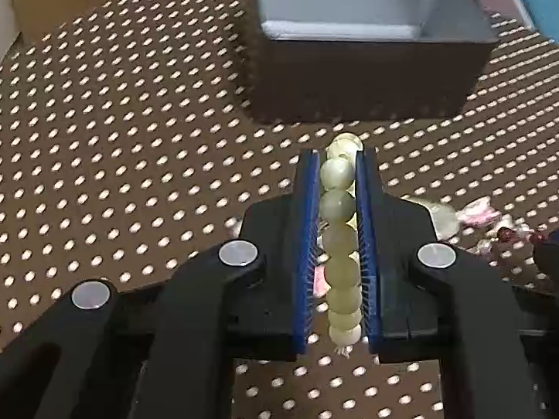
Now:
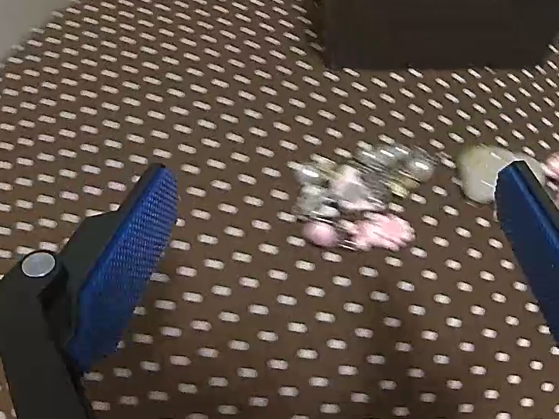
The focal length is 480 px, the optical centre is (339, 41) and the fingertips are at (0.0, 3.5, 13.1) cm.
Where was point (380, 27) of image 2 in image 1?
[303, 84]
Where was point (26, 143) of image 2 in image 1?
out of view
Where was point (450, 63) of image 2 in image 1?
[373, 115]
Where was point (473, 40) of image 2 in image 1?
[393, 96]
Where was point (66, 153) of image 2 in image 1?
[17, 211]
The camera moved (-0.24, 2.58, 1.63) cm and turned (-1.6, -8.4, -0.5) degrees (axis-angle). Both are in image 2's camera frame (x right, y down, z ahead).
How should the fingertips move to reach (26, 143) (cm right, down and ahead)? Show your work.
Match in image 1: out of view, so can't triangulate
Depth by eye: about 20.0 cm
Right of the camera: about -15.8 cm
Down from the camera: about 5.1 cm
From the fingertips = (right, down, depth) - fingertips = (-15.8, 5.1, 20.0) - (0.0, 3.5, 13.1) = (-15.8, 1.6, 6.9) cm
Would the fingertips close on that exact spot? no
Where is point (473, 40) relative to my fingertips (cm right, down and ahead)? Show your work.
Match in image 1: (393, 96)
Lens distortion: small
Corrected for the turn = (393, 96) rotated by (1.6, 8.4, 0.5) degrees = (465, 85)
Parallax in y = 85 - 40 = 45 px
Pixels from centre = 85 - 41 = 44 px
Depth = (focal length * move down - pixels from centre * move ahead) / parallax = (480 * 2.58 - 44 * 1.63) / 45 = (1238.4 - 71.72) / 45 = 1166.68 / 45 = 25.9 cm
Right of the camera: about 7.5 cm
Down from the camera: about -0.1 cm
From the fingertips = (right, down, depth) - fingertips = (7.5, -0.1, 25.9) - (0.0, 3.5, 13.1) = (7.5, -3.6, 12.8) cm
Would the fingertips close on that exact spot? no
